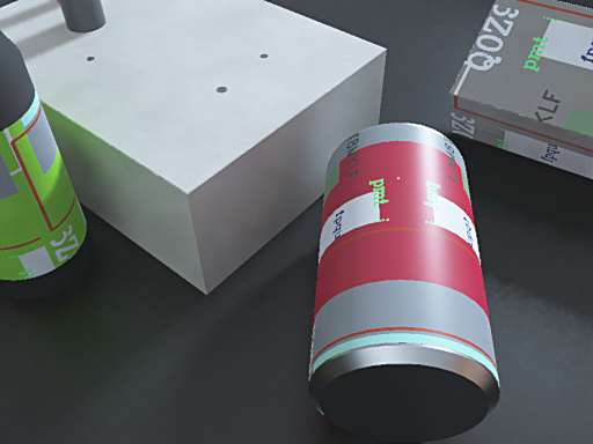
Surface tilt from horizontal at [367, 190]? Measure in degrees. 27
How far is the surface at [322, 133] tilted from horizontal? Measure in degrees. 90
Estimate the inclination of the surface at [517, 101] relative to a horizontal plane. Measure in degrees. 27
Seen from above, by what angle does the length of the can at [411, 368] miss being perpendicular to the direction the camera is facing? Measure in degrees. 85
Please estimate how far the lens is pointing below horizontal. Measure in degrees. 46
